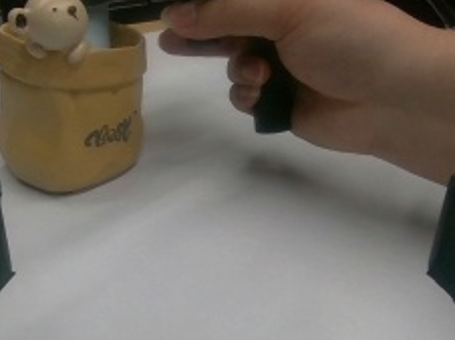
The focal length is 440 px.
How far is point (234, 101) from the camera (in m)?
0.263
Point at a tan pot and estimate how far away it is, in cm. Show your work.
Location: (71, 123)
Edge pixels: (1, 108), (139, 108)
Size in the image = 139 − 1 = 138 px
Actual size ≈ 7.3 cm
Depth = focal length × actual size / size in the image = 440 × 7.3 / 138 = 23.3 cm
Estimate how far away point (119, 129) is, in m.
0.240
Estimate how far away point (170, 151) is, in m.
0.299
